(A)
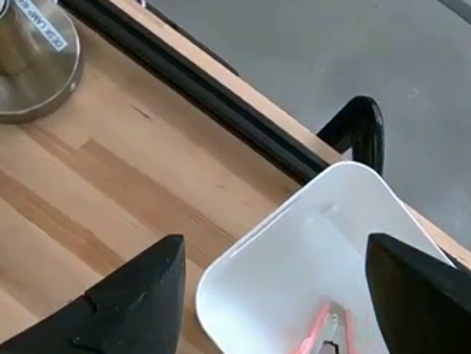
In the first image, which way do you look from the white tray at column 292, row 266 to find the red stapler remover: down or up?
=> down
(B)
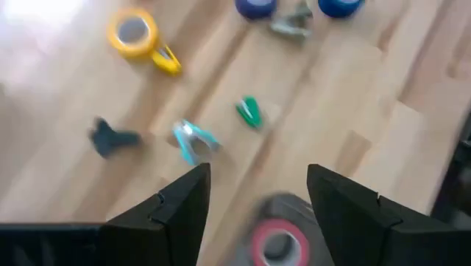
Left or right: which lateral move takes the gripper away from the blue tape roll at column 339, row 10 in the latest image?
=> left
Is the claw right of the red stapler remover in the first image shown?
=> no
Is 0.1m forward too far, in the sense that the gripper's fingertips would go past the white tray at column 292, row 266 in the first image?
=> no
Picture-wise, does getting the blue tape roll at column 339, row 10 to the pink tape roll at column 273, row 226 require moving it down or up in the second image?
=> down
